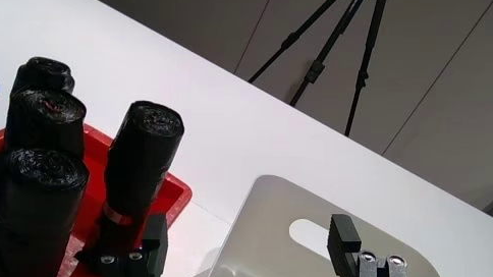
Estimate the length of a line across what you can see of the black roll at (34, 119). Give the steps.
Real span ~ 4.8 cm
Opposite edges: (7, 116), (82, 125)
Span in pixels = sqrt((82 - 7)**2 + (125 - 116)**2) = 76 px
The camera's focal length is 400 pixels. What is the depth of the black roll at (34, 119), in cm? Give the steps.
Distance = focal length * real span / span in pixels = 400 * 4.8 / 76 = 25.3 cm
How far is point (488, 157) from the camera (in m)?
2.577
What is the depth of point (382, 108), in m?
2.801
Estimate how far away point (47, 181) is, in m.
0.210
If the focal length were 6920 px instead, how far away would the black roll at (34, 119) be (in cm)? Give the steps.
Distance = focal length * real span / span in pixels = 6920 * 4.8 / 76 = 437.1 cm
